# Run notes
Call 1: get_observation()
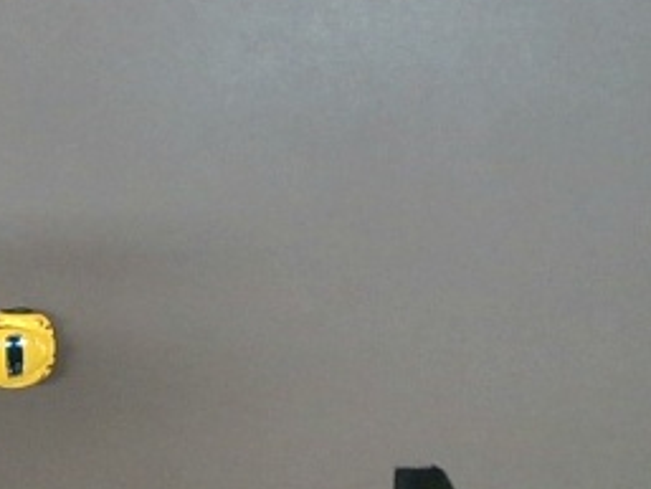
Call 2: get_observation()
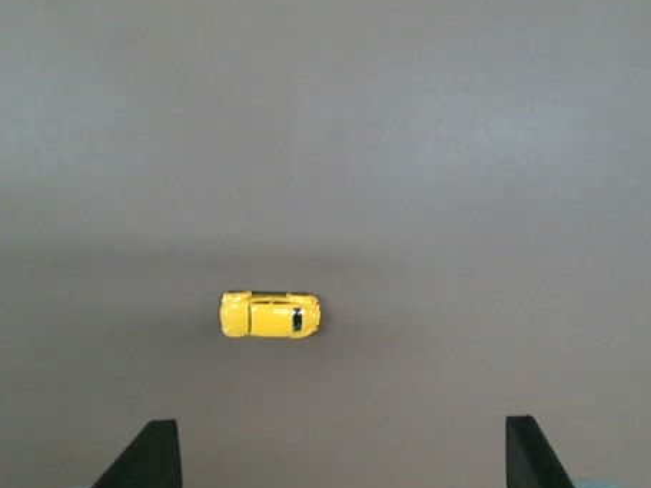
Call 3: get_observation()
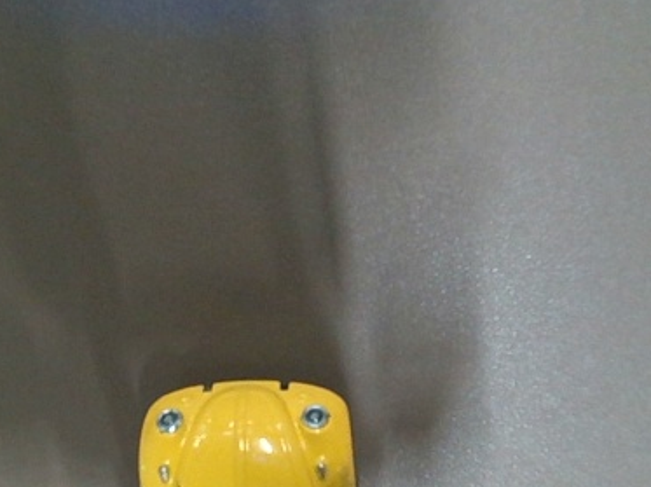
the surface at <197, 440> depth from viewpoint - 13.2cm
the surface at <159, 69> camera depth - 14.4cm
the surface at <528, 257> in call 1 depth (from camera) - 63.7cm
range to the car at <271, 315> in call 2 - 57.9cm
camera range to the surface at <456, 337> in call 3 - 15.3cm
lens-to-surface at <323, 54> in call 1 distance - 60.4cm
